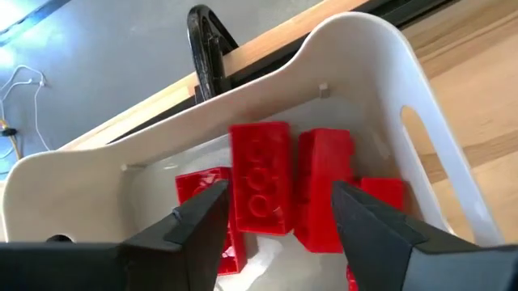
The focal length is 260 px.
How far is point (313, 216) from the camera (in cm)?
14.0
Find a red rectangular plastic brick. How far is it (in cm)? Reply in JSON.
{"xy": [326, 145], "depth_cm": 14.4}
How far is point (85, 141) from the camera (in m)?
0.220
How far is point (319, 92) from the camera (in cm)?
16.4
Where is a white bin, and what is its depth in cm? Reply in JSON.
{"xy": [89, 195], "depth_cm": 17.0}
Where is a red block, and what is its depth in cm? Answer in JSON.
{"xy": [260, 140], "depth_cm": 15.8}
